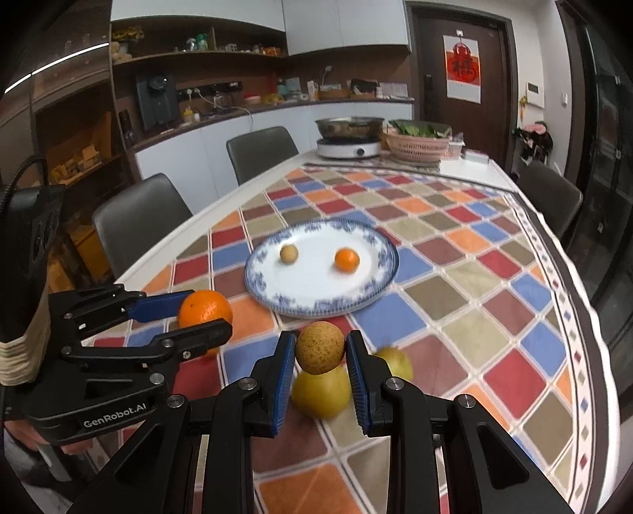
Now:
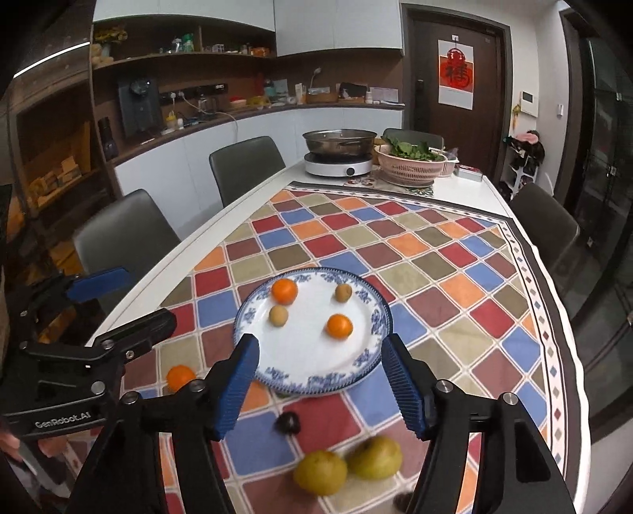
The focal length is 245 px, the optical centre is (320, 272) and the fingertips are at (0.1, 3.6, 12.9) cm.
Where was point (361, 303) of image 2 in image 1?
[369, 246]
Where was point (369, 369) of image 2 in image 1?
[375, 293]
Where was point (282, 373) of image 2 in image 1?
[289, 298]
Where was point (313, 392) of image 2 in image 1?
[319, 313]
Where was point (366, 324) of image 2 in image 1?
[373, 260]
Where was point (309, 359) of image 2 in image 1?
[317, 287]
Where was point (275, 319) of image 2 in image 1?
[285, 257]
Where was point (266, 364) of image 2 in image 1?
[274, 291]
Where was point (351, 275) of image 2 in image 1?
[358, 223]
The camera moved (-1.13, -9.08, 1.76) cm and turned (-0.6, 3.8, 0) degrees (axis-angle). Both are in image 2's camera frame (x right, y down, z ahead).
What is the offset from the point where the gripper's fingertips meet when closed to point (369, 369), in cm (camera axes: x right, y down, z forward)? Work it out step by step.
In image 1: (375, 293)
Lens distortion: too large to triangulate
Estimated depth ≈ 26.2 cm
Right of the camera ≈ 5.7 cm
Down from the camera ≈ 11.2 cm
Offset = (right, down, depth) − fingertips = (5.7, 11.2, 26.2) − (0.1, 3.6, 12.9) = (5.6, 7.6, 13.3) cm
Between the fingers? no
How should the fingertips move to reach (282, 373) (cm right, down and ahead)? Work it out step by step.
In image 1: (289, 298)
Lens distortion: too large to triangulate
Estimated depth ≈ 27.0 cm
Right of the camera ≈ -4.4 cm
Down from the camera ≈ 11.9 cm
Offset = (right, down, depth) − fingertips = (-4.4, 11.9, 27.0) − (0.1, 3.6, 12.9) = (-4.5, 8.3, 14.1) cm
Between the fingers? no
